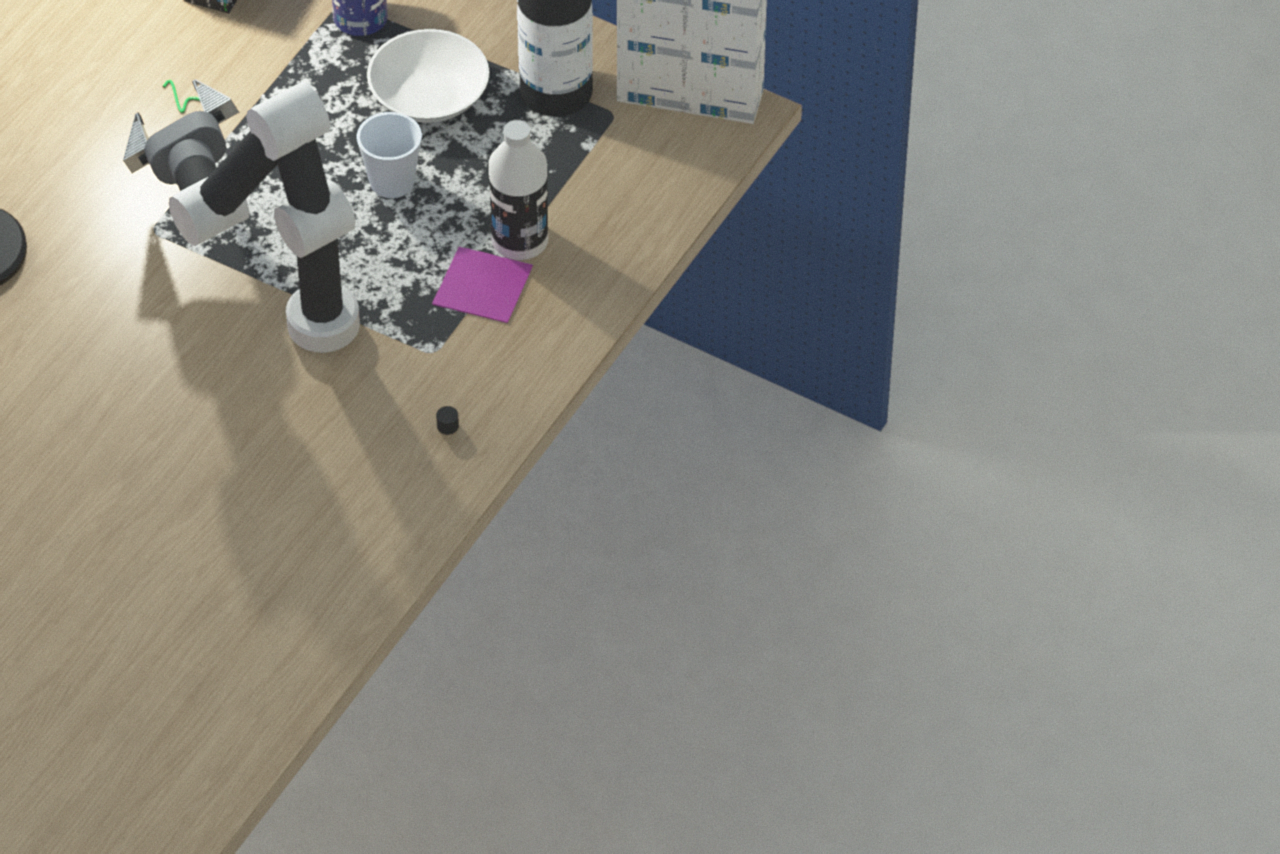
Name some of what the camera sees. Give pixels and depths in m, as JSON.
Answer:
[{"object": "bottle", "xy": [518, 195], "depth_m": 5.021}, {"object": "tile", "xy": [482, 284], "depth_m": 5.081}]

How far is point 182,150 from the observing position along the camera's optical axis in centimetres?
498.8

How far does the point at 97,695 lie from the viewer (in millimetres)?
4720

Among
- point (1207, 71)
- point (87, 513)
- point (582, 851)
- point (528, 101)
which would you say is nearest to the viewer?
point (87, 513)

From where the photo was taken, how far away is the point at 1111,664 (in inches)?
230.90

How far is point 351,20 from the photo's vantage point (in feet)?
17.410

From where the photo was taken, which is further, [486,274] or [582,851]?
[582,851]

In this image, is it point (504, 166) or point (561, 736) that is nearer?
point (504, 166)

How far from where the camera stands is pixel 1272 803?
5726mm

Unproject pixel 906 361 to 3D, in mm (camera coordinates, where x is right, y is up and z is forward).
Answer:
(376, 93, 6194)

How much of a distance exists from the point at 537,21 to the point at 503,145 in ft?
0.665

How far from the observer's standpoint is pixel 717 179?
17.023ft

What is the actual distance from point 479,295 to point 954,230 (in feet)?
4.708

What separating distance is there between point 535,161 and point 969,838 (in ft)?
3.974

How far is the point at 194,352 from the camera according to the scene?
5020 mm

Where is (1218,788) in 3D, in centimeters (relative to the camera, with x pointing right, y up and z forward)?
(75.7, -47.3, 574.0)

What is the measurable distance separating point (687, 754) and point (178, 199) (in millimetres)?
1250

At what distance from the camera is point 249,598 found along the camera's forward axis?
4801 mm
